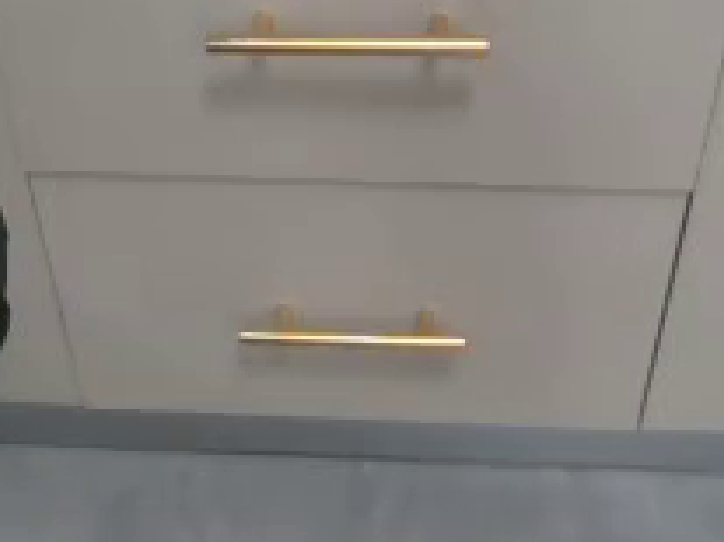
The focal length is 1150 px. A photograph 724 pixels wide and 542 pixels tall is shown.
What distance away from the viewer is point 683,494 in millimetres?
868

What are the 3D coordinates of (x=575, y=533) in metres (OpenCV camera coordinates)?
(0.158, 0.196, 0.845)

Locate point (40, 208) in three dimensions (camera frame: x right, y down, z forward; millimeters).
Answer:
(-202, -39, 712)

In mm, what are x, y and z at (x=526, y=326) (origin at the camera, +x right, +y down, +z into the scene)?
(109, 38, 759)

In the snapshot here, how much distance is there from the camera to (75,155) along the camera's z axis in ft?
2.232

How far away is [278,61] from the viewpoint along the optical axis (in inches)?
24.65

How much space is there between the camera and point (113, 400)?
2.740ft

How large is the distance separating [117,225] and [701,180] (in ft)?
1.173

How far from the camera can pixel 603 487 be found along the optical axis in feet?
2.857

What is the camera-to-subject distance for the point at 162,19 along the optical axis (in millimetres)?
613

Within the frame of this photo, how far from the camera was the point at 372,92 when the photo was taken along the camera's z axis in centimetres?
63.7

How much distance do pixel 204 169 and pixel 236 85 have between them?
65mm

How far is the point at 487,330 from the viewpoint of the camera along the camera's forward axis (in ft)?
2.497

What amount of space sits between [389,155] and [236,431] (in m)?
0.329

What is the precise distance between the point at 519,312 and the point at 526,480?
187 millimetres

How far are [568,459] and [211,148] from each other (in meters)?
0.396

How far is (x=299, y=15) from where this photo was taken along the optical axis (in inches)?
23.91

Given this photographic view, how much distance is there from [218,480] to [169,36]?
400 millimetres
